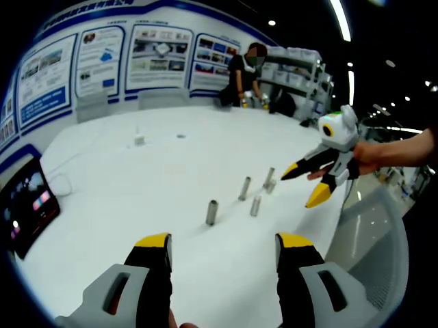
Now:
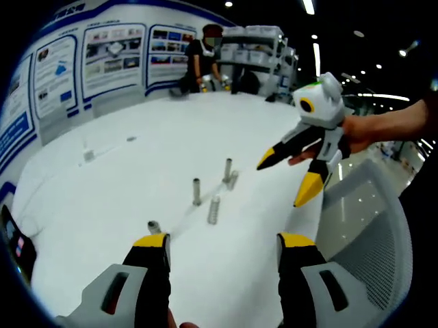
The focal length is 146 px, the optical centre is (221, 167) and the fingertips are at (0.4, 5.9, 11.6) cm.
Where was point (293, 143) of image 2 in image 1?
[314, 161]
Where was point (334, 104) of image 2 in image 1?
[349, 132]
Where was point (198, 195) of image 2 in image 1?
[247, 191]
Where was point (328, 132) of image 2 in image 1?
[341, 154]
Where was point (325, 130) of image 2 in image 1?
[339, 152]
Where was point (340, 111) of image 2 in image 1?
[353, 137]
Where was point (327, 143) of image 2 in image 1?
[339, 163]
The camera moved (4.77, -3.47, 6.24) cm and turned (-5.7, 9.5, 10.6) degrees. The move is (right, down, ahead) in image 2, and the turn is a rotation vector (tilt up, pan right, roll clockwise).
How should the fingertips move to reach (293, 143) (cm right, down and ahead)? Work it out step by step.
Same point in image 1: (314, 161)
Lens distortion: too large to triangulate
Depth by eye ~ 22.6 cm
Right of the camera ~ 12.5 cm
Down from the camera ~ -4.2 cm
Offset = (right, down, depth) - fingertips = (12.5, -4.2, 22.6) - (0.4, 5.9, 11.6) = (12.1, -10.1, 11.0) cm
Is that point where the fingertips would close? no
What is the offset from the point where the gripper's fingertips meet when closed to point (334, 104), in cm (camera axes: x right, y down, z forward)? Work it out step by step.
Same point in image 1: (349, 132)
Lens distortion: too large to triangulate
Depth by eye ~ 14.5 cm
Right of the camera ~ 16.0 cm
Down from the camera ~ -8.9 cm
Offset = (right, down, depth) - fingertips = (16.0, -8.9, 14.5) - (0.4, 5.9, 11.6) = (15.6, -14.8, 2.9) cm
Is that point where the fingertips would close? no
